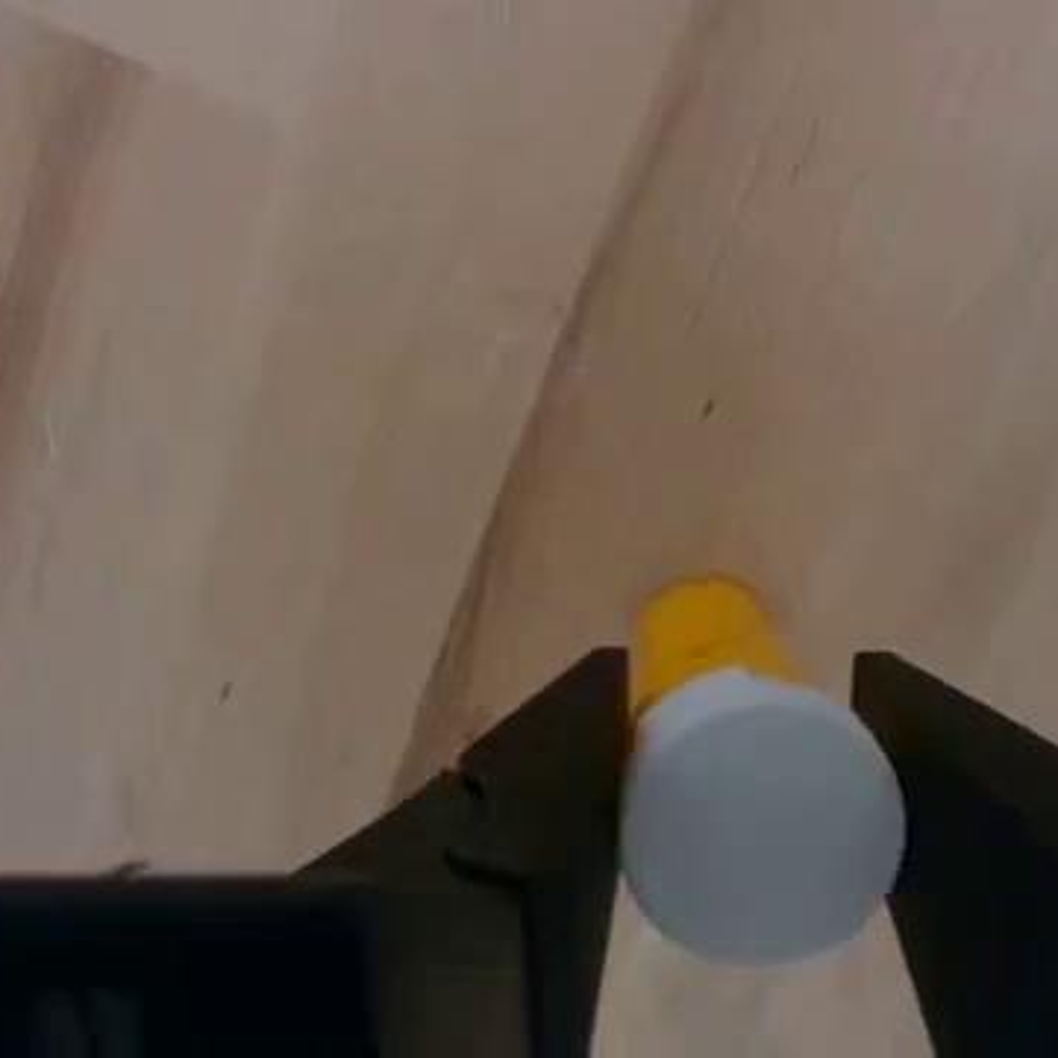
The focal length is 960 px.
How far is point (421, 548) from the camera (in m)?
0.144
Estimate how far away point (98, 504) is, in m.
0.143
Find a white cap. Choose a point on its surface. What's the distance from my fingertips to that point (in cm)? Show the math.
Where the fingertips would meet: pixel (756, 704), depth ≈ 11.0 cm
White cap: pixel (762, 797), depth ≈ 8.4 cm
Ahead = object depth - fingertip depth = 8.4 - 11.0 = -2.6 cm
Right of the fingertips ≈ -0.2 cm
Down from the fingertips ≈ 0.4 cm
Distance = sqrt(ahead^2 + right^2 + down^2) = sqrt((-2.6)^2 + (-0.2)^2 + 0.4^2) = 2.6 cm
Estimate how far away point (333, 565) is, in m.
0.145
